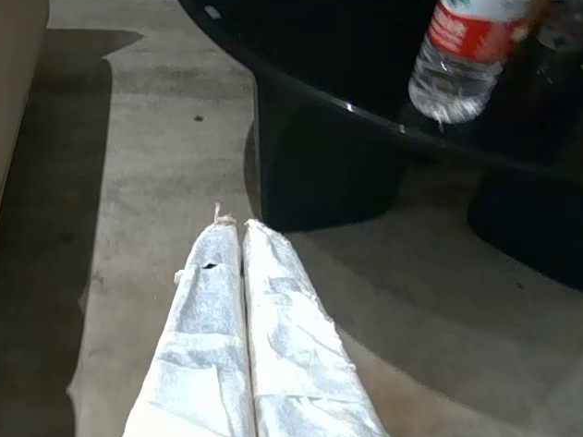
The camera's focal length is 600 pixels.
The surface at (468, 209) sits 1127 millimetres from the camera.
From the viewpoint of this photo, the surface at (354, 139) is 930 millimetres away.
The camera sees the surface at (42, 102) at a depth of 1242 millimetres.
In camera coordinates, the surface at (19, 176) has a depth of 1068 millimetres.
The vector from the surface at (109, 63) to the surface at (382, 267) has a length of 813 millimetres.
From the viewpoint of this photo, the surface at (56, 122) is 1201 millimetres away.
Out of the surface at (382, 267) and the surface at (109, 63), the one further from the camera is the surface at (109, 63).
